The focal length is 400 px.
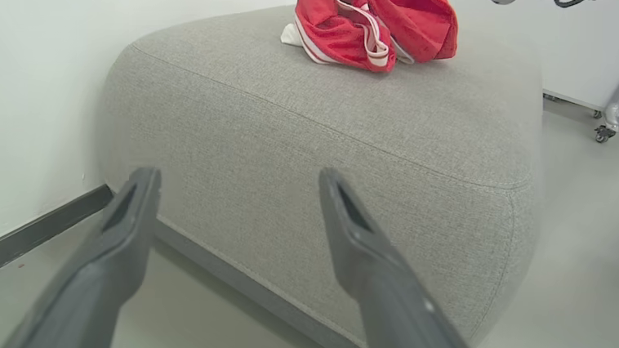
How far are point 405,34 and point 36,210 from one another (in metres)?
0.57

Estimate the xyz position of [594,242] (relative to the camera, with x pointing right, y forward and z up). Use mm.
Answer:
(649, 1016, -156)

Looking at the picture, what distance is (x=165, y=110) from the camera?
0.47m

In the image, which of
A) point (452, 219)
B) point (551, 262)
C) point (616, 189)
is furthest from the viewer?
point (616, 189)

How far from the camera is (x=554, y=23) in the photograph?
1.65m

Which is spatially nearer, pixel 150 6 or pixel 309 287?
pixel 309 287

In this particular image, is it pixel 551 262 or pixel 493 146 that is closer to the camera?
pixel 493 146

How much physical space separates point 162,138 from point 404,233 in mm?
303

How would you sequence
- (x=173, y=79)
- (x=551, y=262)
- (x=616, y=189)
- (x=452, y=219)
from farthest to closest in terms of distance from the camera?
(x=616, y=189)
(x=551, y=262)
(x=173, y=79)
(x=452, y=219)

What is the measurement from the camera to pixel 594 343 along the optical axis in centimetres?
73.9

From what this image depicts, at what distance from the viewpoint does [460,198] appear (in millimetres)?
392

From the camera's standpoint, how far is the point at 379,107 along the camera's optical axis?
43.9cm

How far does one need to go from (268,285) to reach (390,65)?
0.992 ft

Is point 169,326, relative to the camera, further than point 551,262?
No

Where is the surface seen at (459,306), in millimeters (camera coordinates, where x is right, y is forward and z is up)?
(143, 414, -129)

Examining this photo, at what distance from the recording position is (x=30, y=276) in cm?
50.9

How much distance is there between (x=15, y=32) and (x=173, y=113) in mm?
212

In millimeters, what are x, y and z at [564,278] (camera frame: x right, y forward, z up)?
(501, 872, -207)

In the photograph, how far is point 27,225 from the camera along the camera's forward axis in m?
0.53

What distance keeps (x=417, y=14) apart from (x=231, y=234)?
36.8 cm

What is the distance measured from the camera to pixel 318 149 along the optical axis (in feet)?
1.36

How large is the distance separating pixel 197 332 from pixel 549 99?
1.84 meters

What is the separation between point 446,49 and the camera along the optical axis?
1.759 ft
